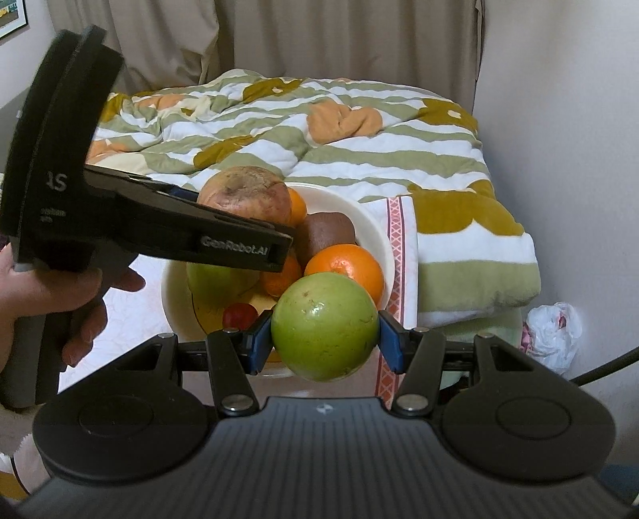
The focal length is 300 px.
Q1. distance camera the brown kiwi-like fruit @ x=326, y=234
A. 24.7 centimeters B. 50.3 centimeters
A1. A

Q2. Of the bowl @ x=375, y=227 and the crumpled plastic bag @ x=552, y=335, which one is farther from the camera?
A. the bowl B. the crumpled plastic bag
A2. B

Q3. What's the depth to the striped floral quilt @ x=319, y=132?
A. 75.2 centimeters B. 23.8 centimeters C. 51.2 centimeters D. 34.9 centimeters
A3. A

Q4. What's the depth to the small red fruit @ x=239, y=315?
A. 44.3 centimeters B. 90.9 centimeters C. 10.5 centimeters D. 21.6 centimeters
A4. D

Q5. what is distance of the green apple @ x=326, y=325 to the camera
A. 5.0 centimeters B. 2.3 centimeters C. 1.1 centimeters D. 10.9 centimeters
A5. D

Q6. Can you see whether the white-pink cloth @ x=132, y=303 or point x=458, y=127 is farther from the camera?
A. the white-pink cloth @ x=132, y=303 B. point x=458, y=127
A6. B

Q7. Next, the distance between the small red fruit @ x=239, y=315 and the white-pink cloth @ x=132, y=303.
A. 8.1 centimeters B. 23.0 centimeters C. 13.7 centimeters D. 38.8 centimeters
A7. C

